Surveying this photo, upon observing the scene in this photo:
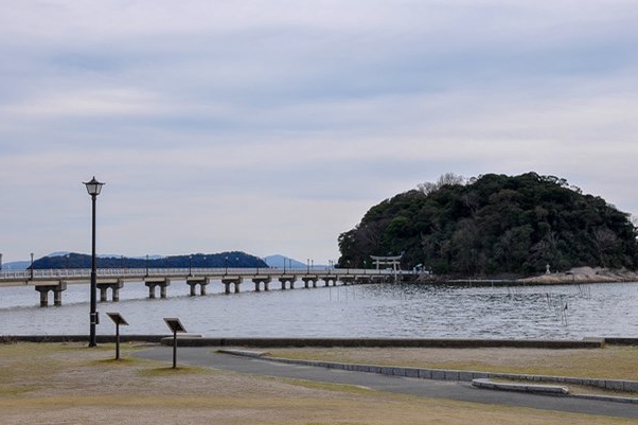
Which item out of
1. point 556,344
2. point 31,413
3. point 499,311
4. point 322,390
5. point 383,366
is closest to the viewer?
point 31,413

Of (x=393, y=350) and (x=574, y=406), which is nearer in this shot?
(x=574, y=406)

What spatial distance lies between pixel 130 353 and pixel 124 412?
35.0 ft

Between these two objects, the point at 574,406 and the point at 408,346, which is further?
the point at 408,346

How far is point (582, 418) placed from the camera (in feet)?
44.7

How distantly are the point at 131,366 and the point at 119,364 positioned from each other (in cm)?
58

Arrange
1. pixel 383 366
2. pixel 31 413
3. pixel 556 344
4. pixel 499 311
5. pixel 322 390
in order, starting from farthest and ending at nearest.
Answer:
pixel 499 311, pixel 556 344, pixel 383 366, pixel 322 390, pixel 31 413

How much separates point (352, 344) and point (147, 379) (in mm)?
8516

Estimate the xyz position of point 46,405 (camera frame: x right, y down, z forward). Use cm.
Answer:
(-430, 304, 1439)

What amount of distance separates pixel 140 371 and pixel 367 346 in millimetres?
7668

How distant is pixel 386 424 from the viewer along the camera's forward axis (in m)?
12.1

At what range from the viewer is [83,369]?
1999 cm

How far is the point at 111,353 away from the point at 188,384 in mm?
6940

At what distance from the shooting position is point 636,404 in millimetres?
14953

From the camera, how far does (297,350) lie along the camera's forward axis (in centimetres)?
2447

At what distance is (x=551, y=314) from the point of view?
229 feet

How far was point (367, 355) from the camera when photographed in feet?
74.1

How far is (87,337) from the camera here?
28.3 meters

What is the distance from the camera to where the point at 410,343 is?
24.9 m

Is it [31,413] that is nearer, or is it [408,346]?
[31,413]

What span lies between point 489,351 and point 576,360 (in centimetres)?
308

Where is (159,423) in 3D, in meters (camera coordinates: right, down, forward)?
(-2.15, 2.84, 12.31)

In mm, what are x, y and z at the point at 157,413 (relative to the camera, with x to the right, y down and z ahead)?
(-2340, 2916, 13231)
